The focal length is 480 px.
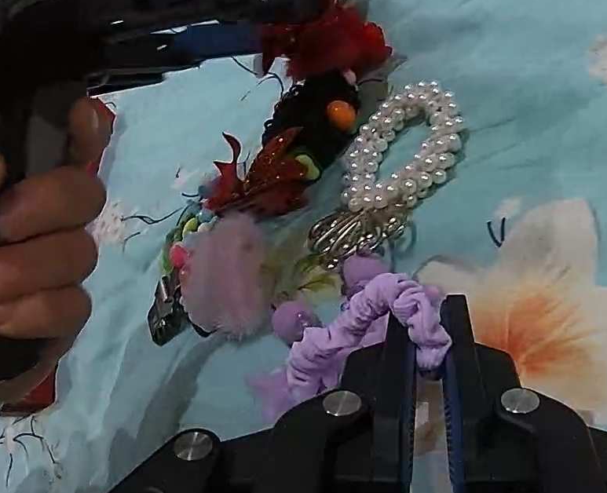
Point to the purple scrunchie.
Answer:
[366, 319]

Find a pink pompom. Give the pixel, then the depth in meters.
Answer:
(229, 272), 0.203 meters

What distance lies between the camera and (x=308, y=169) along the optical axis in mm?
223

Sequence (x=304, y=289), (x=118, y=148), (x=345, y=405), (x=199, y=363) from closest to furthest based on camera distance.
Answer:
(x=345, y=405)
(x=304, y=289)
(x=199, y=363)
(x=118, y=148)

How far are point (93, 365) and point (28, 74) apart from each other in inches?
8.57

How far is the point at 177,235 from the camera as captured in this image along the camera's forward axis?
28.8 cm

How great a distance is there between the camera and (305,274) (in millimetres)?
207

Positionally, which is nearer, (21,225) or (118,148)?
(21,225)

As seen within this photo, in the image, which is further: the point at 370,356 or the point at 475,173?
the point at 475,173

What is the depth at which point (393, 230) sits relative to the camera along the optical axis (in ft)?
0.59

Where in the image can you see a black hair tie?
[319, 115]

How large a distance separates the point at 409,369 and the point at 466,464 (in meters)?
0.03

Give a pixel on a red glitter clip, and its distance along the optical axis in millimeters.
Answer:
[273, 180], 223 millimeters

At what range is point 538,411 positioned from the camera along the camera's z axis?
0.241ft

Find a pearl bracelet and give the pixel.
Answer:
(407, 145)

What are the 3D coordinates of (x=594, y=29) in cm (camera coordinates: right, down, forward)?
(12.4, -9.4, 16.7)

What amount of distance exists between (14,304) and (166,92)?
1.010 feet

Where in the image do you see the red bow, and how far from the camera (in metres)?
(335, 37), 0.227 metres

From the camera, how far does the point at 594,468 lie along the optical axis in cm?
5.7

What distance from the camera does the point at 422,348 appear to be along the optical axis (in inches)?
4.04

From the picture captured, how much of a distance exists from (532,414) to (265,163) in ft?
0.58

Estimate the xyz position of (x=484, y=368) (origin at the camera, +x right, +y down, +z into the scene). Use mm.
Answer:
(34, 25, 88)

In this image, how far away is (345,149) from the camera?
0.752ft
